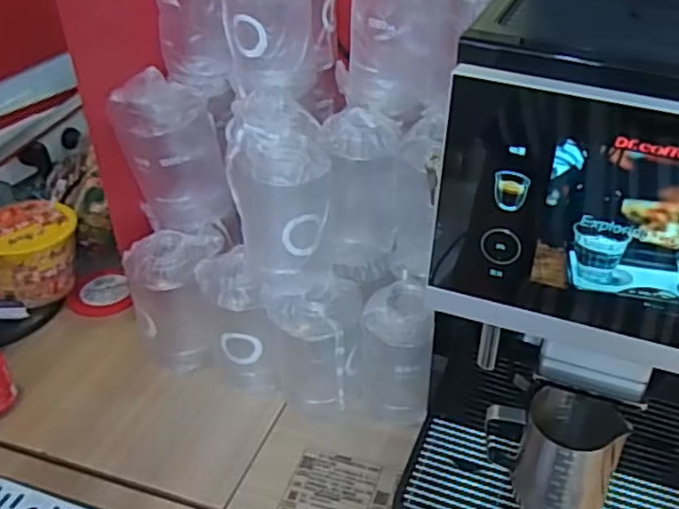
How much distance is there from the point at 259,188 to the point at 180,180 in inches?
7.35

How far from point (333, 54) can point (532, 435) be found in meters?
0.602

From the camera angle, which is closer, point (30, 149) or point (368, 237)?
point (368, 237)

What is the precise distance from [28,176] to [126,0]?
0.436 m

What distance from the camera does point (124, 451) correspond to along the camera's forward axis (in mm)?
828

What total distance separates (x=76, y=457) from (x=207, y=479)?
0.519 feet

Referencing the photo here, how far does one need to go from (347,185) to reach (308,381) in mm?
248

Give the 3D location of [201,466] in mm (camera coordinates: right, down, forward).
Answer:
(-151, 239, 795)

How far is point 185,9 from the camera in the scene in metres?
0.856

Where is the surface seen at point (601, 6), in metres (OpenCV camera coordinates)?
(0.233, -0.221, 0.557)

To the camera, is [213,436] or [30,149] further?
[30,149]

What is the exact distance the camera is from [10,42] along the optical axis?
116.4 centimetres

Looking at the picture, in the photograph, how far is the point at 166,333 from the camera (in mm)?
887

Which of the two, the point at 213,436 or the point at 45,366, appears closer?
the point at 213,436

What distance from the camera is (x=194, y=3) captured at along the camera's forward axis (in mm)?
846

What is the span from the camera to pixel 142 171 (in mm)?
867

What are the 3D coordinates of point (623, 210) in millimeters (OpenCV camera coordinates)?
(178, -28, 395)

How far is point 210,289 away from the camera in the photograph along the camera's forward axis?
32.01 inches

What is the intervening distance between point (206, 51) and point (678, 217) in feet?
2.197

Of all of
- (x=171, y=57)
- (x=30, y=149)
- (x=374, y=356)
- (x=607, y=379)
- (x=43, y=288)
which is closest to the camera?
(x=607, y=379)

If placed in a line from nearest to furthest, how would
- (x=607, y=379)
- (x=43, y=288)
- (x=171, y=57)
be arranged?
1. (x=607, y=379)
2. (x=171, y=57)
3. (x=43, y=288)

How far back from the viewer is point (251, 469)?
2.579ft

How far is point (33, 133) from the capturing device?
46.15 inches
